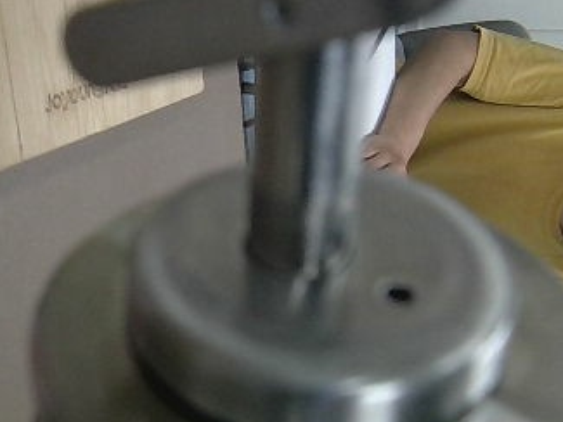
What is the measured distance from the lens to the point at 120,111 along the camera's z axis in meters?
0.440

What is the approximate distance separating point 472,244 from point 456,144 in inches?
51.39

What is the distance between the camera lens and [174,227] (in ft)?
0.477

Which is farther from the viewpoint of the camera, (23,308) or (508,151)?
(508,151)

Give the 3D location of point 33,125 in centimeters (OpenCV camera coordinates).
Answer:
(-12.0, -4.2, 37.8)

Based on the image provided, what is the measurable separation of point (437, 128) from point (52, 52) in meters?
1.112

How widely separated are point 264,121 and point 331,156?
1.2 cm

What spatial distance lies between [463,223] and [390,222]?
14mm

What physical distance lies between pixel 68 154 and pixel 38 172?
0.079 ft

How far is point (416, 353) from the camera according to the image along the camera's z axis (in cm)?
12.5

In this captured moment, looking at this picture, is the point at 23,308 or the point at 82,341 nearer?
the point at 82,341

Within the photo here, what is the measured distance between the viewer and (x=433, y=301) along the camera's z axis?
13.5 cm

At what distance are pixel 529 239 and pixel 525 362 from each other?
4.364ft

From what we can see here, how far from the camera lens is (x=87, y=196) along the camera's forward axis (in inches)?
17.64

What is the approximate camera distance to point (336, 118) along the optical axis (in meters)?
0.122

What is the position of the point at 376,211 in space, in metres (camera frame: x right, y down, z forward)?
(0.018, 0.000, 0.154)

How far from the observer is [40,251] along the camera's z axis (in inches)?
16.38

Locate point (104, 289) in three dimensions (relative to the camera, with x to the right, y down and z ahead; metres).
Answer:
(-0.033, 0.015, 0.149)

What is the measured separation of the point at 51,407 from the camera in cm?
13.0

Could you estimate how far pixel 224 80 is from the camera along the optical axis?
0.577 metres

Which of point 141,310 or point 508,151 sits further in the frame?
point 508,151

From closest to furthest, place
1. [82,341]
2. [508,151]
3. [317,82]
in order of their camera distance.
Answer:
[317,82] < [82,341] < [508,151]

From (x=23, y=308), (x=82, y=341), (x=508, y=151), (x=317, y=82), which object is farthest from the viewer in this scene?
(x=508, y=151)
